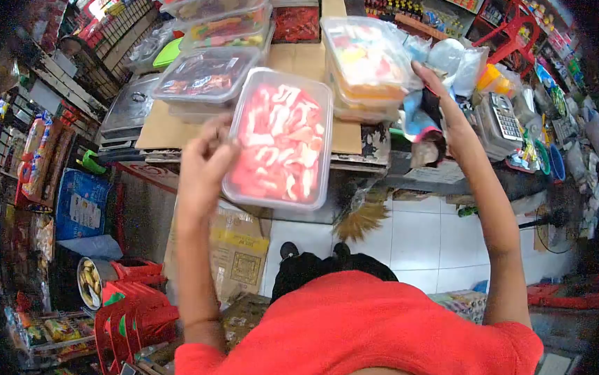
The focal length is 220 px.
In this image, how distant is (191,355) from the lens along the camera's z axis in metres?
0.163

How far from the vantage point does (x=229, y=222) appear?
139.0 centimetres

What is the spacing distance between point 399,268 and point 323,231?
1.870ft

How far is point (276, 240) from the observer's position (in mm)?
1344

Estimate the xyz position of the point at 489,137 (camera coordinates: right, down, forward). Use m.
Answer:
(0.686, -0.186, 0.527)

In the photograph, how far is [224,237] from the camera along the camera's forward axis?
1.378 metres

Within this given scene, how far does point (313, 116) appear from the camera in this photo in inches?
10.08

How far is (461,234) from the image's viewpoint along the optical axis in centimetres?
123.1

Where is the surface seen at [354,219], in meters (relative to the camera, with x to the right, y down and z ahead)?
(0.347, 0.196, 1.300)

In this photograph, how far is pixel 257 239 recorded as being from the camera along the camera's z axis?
134.6cm

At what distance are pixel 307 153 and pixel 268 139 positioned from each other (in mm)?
49

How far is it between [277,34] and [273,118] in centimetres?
29.9

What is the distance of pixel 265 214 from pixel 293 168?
112.5 cm

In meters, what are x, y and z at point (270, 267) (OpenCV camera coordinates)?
(-0.187, 0.512, 1.293)

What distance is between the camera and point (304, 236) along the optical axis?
1.312 metres

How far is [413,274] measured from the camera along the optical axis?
3.876 feet
